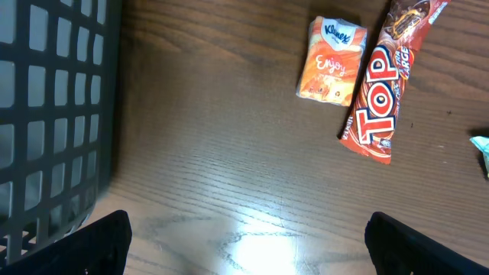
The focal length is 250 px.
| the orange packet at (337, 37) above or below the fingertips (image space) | above |
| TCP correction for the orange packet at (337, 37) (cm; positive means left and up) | -8.2, 5.6 |
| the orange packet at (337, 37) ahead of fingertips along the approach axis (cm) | 17.0 |
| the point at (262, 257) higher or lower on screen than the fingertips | lower |
